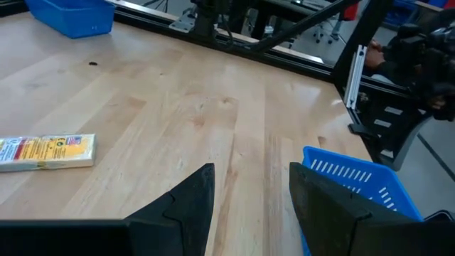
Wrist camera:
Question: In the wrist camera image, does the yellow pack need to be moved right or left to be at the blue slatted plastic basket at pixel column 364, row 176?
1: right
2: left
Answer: 1

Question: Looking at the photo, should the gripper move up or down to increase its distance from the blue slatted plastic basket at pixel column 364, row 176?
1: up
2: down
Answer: 1

